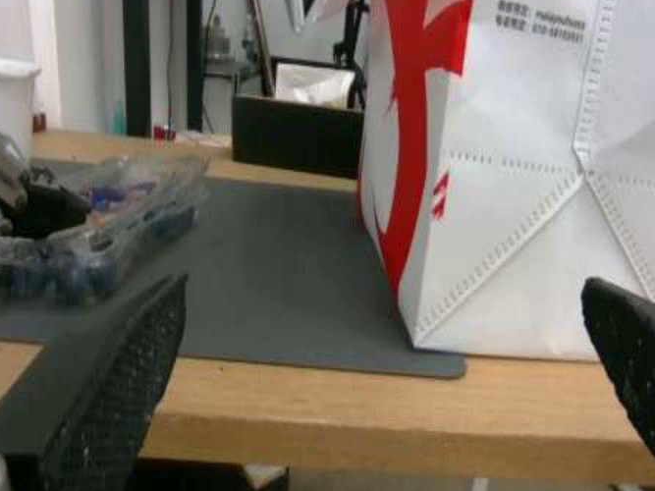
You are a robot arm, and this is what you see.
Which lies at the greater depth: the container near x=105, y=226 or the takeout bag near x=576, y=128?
The container lies farther out.
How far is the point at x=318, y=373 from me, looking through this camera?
The camera is 28.1 centimetres from the point at x=318, y=373.
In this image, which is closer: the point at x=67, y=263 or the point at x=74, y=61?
That would be the point at x=67, y=263.
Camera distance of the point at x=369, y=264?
The depth is 43.5 centimetres.
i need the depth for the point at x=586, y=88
27.6 centimetres from the camera.
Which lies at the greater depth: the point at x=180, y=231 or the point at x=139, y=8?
The point at x=139, y=8, it's more distant.
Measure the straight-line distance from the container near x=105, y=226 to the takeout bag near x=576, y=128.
Straight line: 31.9 centimetres.
